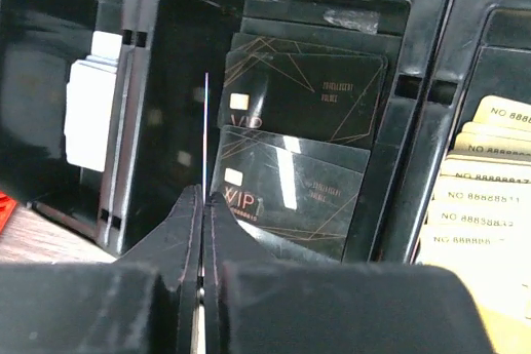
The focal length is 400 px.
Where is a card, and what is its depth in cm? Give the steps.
Position in the image: (308, 96)
Edge pixels: (225, 79), (377, 103)
Size in pixels = sqrt((377 - 225)^2 + (103 - 79)^2) = 154 px
Physical size ≈ 8.2 cm
Distance from the camera = focal length * physical size / size in pixels = 400 * 8.2 / 154 = 21.3 cm
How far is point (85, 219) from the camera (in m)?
0.269
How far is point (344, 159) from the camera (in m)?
0.203
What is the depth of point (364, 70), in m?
0.192
